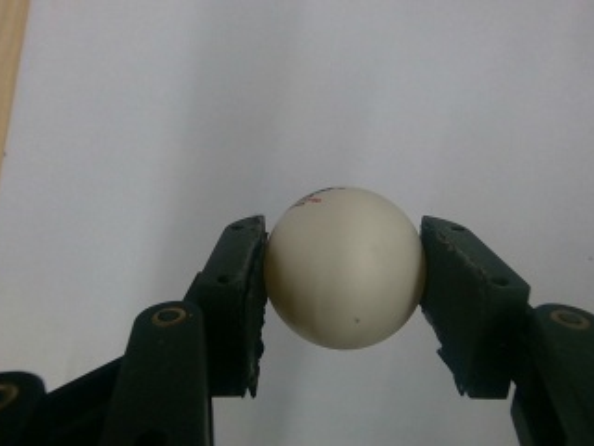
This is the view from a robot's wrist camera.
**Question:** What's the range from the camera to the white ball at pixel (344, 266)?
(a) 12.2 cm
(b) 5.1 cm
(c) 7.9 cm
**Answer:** c

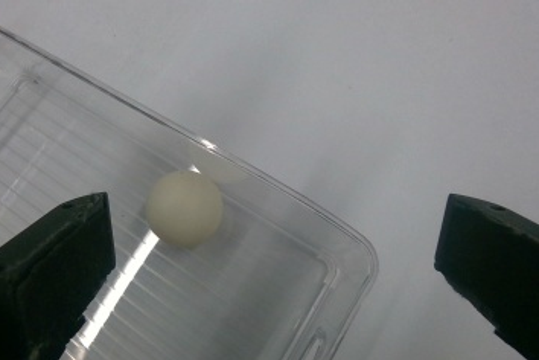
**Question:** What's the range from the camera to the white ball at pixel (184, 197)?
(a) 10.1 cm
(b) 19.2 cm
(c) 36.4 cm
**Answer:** b

